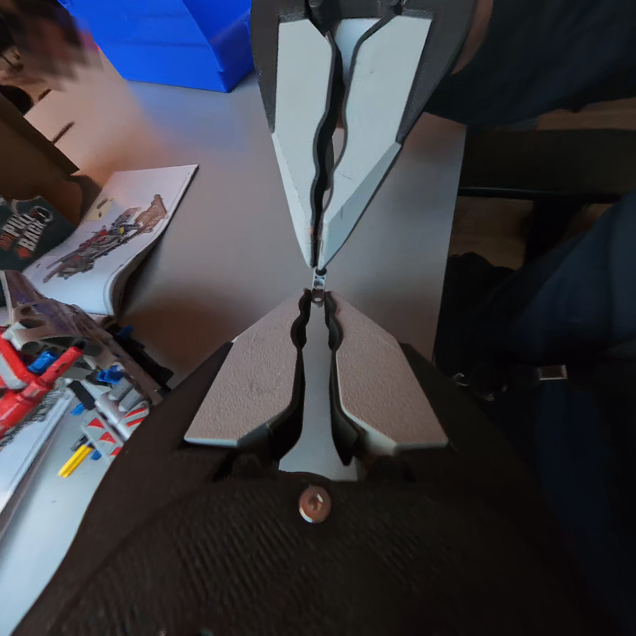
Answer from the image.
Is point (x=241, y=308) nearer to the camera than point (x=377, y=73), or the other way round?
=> point (x=377, y=73)
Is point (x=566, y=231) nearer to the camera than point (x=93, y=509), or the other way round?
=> point (x=93, y=509)
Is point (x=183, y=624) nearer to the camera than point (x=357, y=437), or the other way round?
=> point (x=183, y=624)
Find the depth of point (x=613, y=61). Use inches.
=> about 7.0 inches
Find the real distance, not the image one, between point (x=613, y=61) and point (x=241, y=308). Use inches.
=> about 12.1 inches
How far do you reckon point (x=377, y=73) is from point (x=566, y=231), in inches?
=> about 15.5 inches
